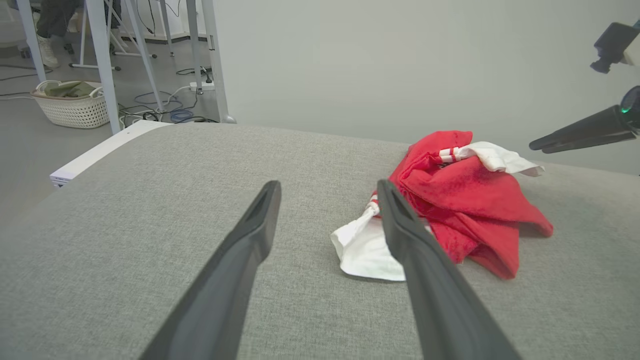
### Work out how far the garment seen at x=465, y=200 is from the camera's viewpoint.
around 22.3 centimetres

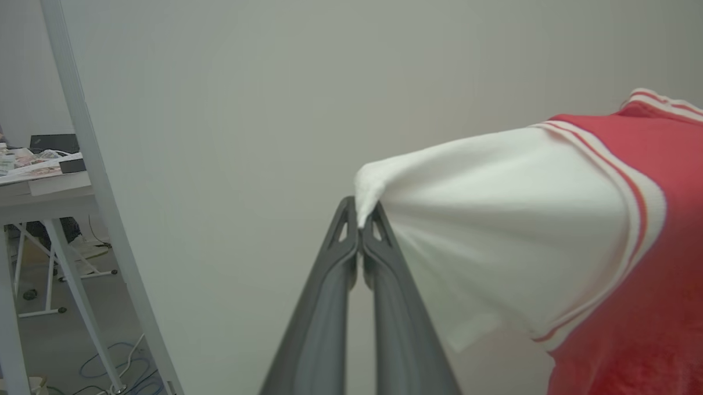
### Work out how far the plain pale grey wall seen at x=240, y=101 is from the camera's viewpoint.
around 32.4 centimetres

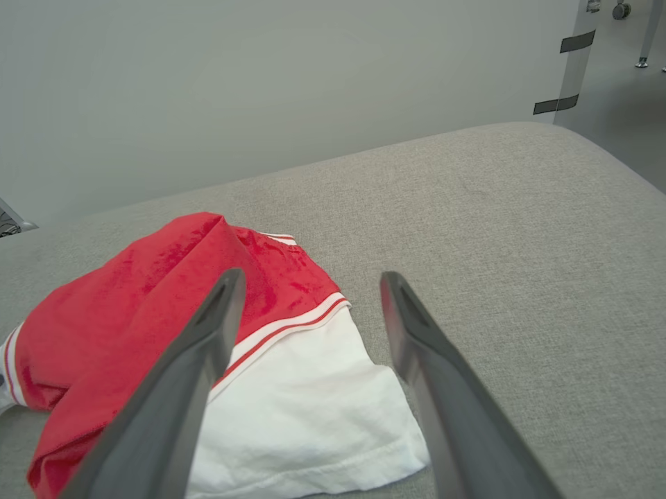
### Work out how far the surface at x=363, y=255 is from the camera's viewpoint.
around 29.8 centimetres

